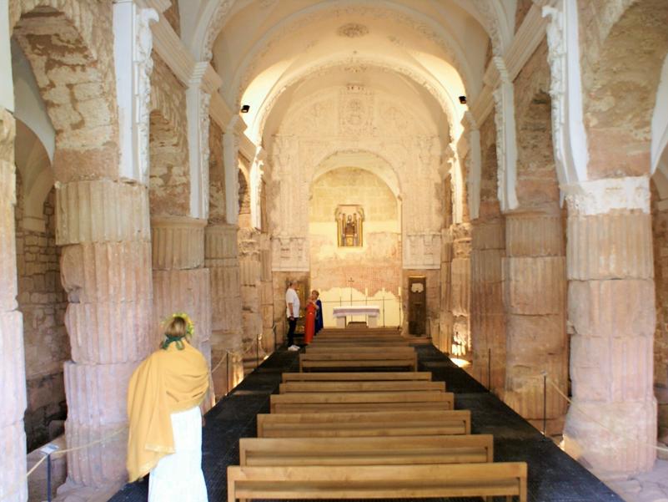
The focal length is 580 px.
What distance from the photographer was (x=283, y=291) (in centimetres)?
1757

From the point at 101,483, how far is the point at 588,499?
14.3 feet

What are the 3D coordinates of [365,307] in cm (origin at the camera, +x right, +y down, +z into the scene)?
(105, 186, 1910)

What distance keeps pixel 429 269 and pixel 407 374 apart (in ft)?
34.6

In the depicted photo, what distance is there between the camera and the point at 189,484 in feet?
13.3

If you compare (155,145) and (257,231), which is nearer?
(155,145)

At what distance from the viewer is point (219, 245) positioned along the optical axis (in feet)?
34.9

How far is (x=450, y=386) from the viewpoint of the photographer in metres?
8.88

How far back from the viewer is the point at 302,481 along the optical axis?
12.6 feet

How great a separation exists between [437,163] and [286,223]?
4.83 meters

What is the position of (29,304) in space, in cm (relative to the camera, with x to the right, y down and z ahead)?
(-488, 86, 955)

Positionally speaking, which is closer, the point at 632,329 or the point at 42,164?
the point at 632,329

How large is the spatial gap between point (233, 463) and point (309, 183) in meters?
12.5

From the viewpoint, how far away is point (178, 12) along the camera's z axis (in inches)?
323

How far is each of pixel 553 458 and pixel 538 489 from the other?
2.75 ft

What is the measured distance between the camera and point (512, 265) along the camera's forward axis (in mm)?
8283

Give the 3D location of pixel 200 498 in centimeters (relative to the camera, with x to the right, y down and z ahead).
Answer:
(-93, 173, 412)

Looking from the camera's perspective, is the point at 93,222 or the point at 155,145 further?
the point at 155,145

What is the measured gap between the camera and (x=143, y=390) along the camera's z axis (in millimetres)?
3942

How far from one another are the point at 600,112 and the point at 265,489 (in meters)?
4.70

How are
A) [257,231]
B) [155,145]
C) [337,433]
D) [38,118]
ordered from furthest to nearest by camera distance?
1. [257,231]
2. [155,145]
3. [38,118]
4. [337,433]

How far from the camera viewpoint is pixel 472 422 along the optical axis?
6736 mm

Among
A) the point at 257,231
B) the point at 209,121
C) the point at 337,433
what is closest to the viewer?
the point at 337,433
